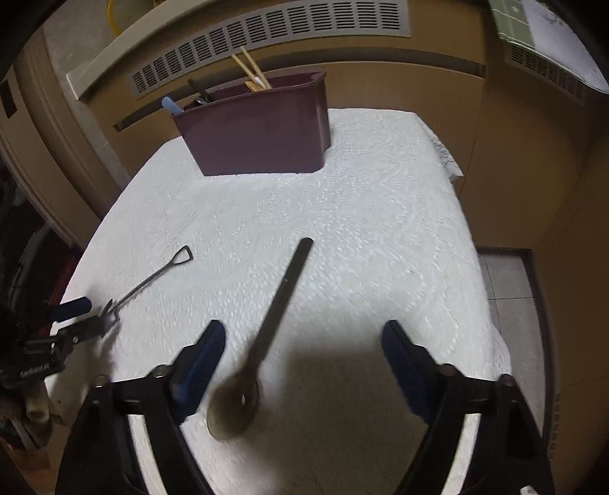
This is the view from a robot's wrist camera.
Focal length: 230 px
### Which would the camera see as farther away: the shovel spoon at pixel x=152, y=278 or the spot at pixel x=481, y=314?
shovel spoon at pixel x=152, y=278

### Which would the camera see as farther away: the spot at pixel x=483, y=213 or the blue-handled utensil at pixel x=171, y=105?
spot at pixel x=483, y=213

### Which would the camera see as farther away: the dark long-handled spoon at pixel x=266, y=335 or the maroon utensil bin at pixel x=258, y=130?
maroon utensil bin

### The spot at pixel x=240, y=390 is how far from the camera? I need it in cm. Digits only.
13.7

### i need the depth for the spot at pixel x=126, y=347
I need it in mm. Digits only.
166

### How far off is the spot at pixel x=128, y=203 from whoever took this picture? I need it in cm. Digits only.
32.0

